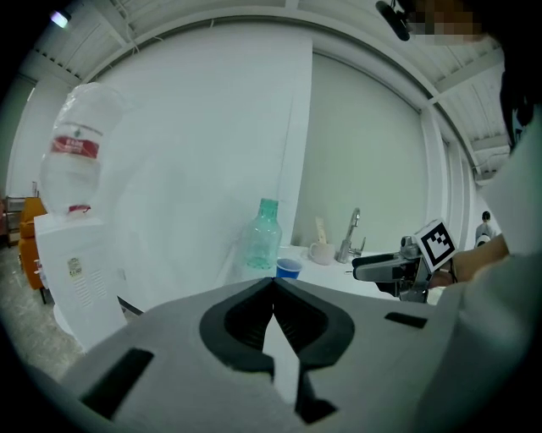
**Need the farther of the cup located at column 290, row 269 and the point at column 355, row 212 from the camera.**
point at column 355, row 212

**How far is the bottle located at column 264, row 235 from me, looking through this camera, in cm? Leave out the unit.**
42.4

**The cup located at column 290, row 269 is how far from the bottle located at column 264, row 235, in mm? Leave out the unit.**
154

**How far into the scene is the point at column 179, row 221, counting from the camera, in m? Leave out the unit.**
0.545

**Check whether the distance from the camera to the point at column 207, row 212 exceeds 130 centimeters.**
No.

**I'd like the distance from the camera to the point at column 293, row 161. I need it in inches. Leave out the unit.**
21.9

